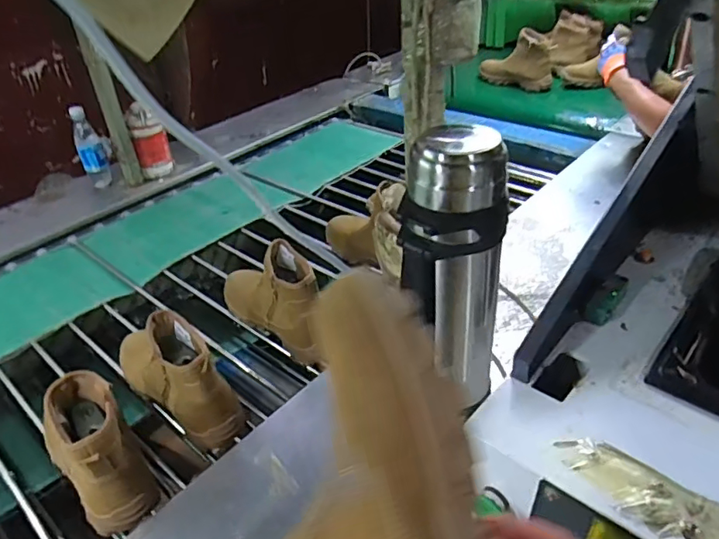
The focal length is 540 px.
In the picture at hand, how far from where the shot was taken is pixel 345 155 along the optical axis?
1547 millimetres

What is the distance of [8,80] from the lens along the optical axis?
228.3 centimetres

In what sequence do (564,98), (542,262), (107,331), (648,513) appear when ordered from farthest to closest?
(564,98)
(107,331)
(542,262)
(648,513)

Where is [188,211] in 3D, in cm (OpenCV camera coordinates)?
(-42.8, -14.7, 136.0)

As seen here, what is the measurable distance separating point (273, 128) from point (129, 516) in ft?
4.048

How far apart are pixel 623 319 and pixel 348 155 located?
100.6 cm

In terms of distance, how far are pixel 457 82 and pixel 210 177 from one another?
4.302 ft

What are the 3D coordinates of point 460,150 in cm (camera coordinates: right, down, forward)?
(10.1, -11.9, 54.4)

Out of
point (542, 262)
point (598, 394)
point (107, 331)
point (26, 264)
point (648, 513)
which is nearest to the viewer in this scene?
point (648, 513)

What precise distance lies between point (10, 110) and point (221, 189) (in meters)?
1.536

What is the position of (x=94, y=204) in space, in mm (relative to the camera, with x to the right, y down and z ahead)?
(-691, -169, 1413)

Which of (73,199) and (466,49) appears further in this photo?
(73,199)

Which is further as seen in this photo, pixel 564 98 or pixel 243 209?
pixel 564 98

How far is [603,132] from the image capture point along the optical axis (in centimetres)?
151.6

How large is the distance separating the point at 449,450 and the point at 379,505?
4.6 centimetres

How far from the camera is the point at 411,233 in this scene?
0.590m

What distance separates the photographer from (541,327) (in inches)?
24.66

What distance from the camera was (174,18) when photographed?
1.314 ft

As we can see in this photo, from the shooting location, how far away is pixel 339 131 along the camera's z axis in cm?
166.6

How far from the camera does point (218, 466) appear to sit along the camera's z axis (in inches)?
28.78

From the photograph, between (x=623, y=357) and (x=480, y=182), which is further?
(x=623, y=357)

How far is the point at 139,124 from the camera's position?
136.5 cm

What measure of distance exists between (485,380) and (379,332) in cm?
44.4
